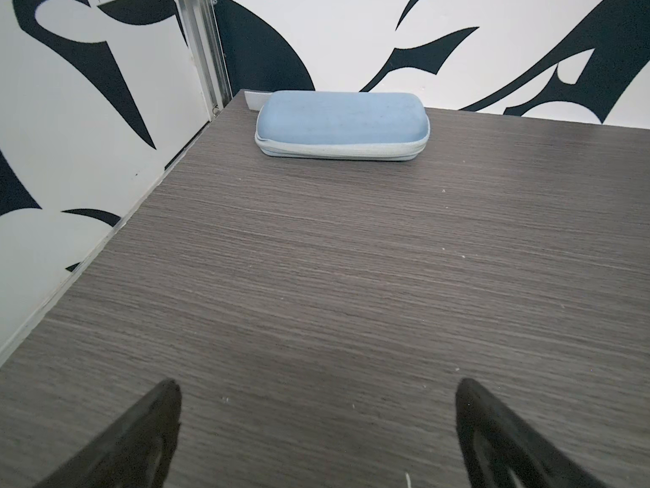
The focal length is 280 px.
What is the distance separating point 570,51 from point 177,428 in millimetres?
510

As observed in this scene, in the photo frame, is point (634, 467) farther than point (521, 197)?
No

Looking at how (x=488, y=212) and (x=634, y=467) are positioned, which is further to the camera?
(x=488, y=212)

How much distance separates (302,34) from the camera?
1.244 ft

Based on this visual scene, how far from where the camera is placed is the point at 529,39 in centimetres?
35.4

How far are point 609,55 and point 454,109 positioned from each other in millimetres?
164

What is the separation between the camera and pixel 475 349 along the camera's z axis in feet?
0.590

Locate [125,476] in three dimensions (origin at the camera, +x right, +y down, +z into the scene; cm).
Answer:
(-5.0, 5.4, 6.8)

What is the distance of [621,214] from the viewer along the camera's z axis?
0.265m

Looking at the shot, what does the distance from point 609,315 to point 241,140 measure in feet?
1.188

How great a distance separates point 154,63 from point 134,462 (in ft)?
1.249

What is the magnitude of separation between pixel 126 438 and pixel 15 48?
0.936 feet

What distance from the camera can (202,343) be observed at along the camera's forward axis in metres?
0.176

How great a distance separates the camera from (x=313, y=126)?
0.287m

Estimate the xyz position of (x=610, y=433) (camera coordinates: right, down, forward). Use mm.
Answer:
(145, 91, 156)

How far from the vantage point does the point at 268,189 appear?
0.275m

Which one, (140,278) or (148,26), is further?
(148,26)

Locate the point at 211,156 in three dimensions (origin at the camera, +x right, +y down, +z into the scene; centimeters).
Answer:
(-13.4, -9.6, 32.4)

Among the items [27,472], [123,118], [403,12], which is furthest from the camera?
[403,12]

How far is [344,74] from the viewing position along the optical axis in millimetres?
405

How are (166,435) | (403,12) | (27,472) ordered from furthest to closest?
(403,12), (27,472), (166,435)

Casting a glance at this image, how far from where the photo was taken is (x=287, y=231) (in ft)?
0.781

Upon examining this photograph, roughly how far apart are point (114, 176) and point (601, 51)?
566 millimetres
